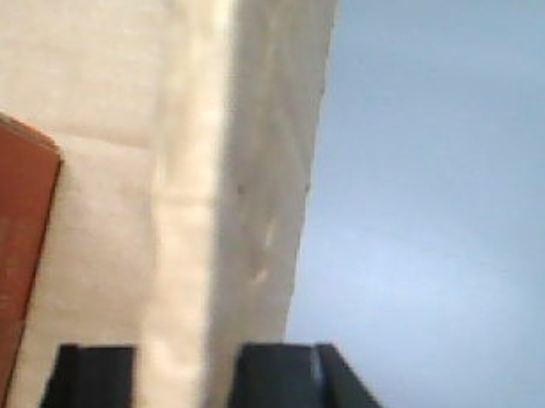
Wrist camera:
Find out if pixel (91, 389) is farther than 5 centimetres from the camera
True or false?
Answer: true
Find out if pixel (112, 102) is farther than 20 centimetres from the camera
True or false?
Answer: true
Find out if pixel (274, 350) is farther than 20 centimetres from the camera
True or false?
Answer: false
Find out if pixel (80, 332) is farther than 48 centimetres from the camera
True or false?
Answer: false
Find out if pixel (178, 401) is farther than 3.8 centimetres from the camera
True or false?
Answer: true
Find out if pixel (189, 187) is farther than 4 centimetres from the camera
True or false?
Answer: true
